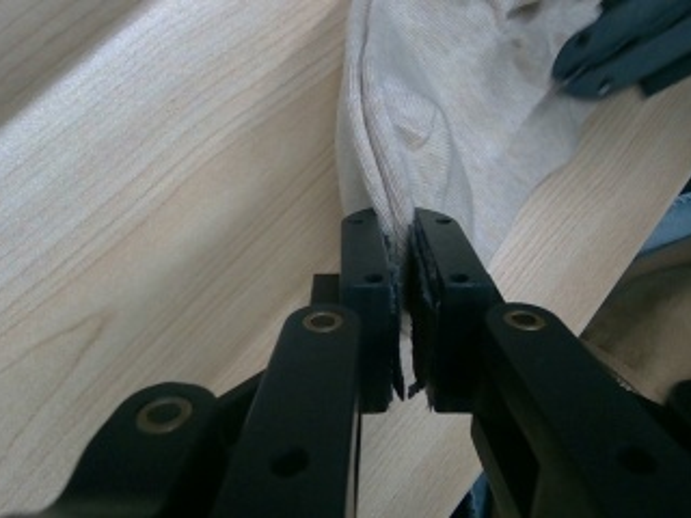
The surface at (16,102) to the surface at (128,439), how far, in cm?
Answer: It comes to 10.8 cm.
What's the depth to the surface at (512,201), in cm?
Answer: 16.5 cm from the camera.
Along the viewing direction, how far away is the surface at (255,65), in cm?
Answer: Looks like 14.1 cm.
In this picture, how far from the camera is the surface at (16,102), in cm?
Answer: The camera is 12.3 cm from the surface at (16,102).
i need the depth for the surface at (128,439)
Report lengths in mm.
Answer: It's about 57 mm away.
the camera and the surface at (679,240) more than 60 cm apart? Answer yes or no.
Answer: no
